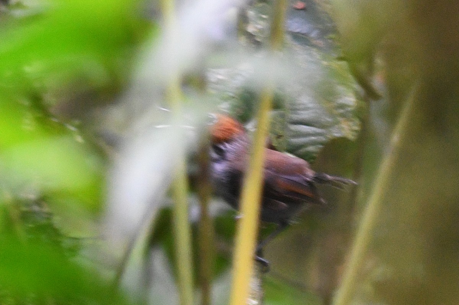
At what distance from the camera does the bird located at (x=277, y=177) appear? (in cm) Format: JSON
Answer:
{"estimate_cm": 37.4}
The bird located at (x=277, y=177) width? (in cm) Format: JSON
Answer:
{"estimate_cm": 4.4}
